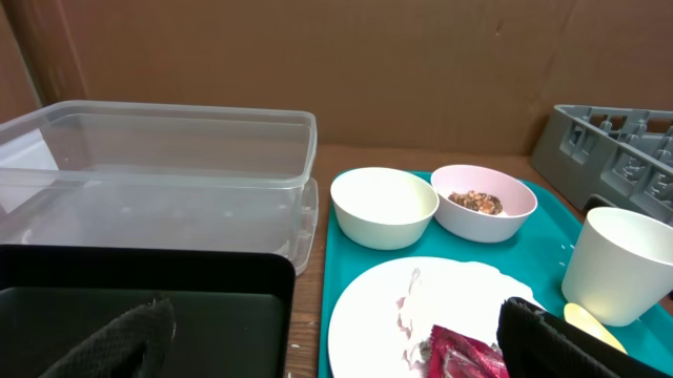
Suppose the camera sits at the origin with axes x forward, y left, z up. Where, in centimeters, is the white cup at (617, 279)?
(26.8, -22.3, -7.1)
